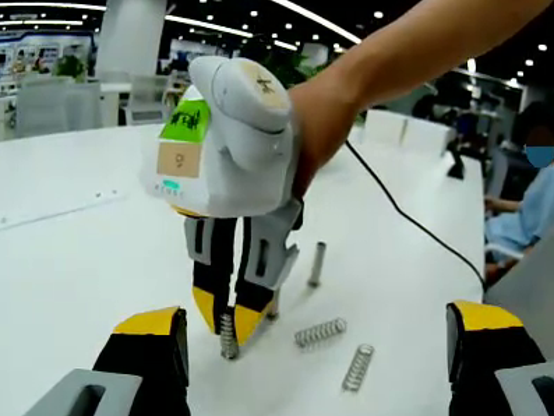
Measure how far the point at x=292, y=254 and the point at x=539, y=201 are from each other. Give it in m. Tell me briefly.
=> Roughly 1.158 metres.
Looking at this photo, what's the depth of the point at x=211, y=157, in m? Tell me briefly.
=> 0.124 metres, roughly.
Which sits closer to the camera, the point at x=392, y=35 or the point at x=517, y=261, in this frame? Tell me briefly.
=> The nearer one is the point at x=392, y=35.
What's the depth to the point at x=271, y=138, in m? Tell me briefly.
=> Around 0.118 metres.
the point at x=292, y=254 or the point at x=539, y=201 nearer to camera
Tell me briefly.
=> The point at x=292, y=254 is closest.
